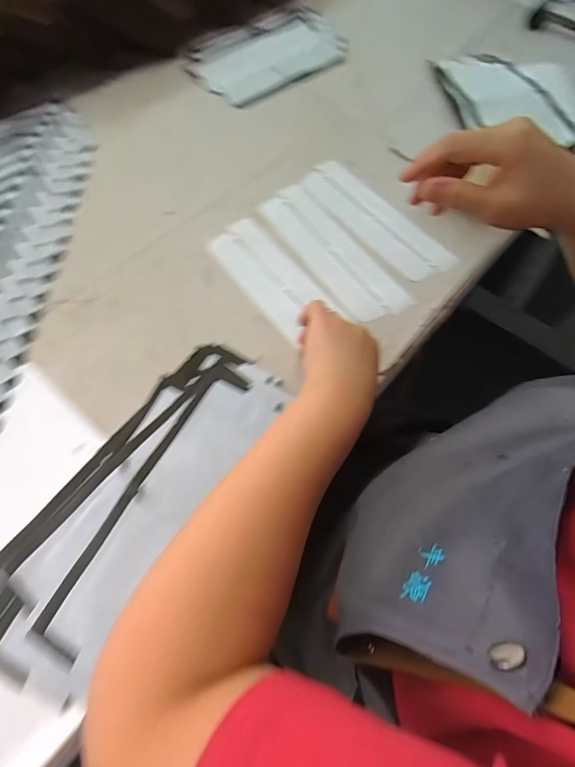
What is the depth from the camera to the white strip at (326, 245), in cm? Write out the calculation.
Edges: (274, 197), (390, 313)
Physical span parallel to the image plane ≈ 19.5 cm
Span in the image = √((390 - 274)² + (313 - 197)²) = 164 px
Focal length ≈ 380 px
Distance from the camera = focal length · physical span / span in the image = 380 · 19.5 / 164 = 45.2 cm
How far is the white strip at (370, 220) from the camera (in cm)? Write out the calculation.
Edges: (313, 170), (440, 272)
Physical span parallel to the image plane ≈ 20.2 cm
Span in the image = √((440 - 313)² + (272 - 170)²) = 163 px
Distance from the camera = focal length · physical span / span in the image = 380 · 20.2 / 163 = 47.1 cm
